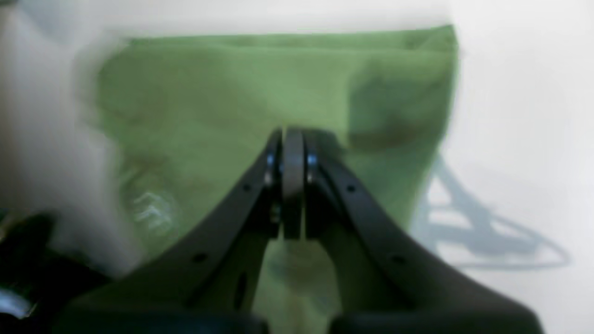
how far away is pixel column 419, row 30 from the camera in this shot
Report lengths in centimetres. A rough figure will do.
12

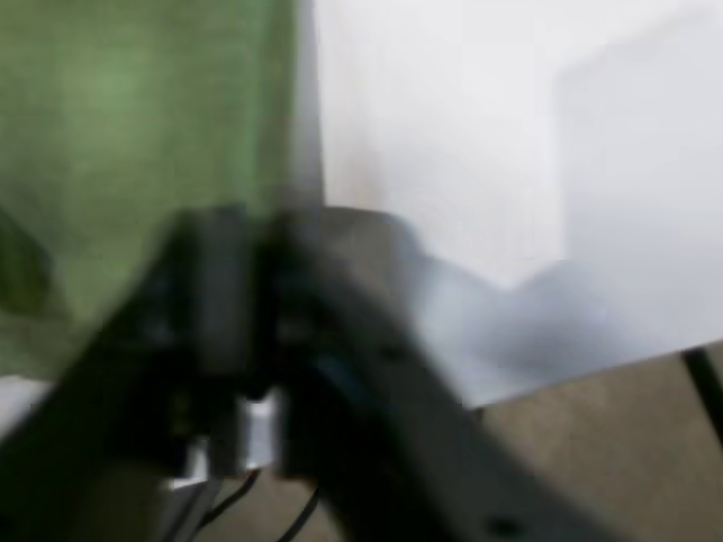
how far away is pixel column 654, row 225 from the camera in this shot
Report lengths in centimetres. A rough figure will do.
11

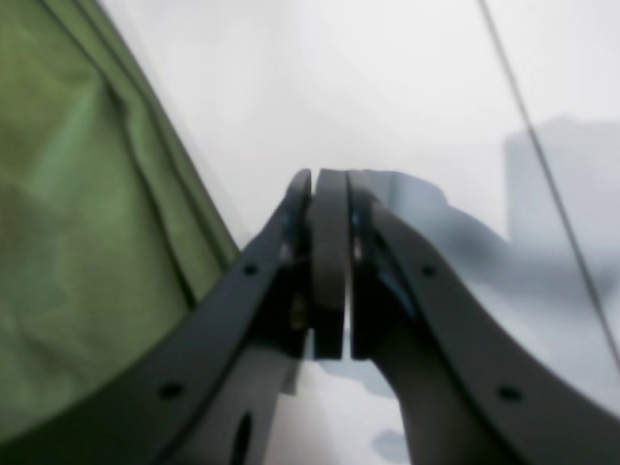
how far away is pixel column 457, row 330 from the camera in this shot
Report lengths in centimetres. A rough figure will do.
7

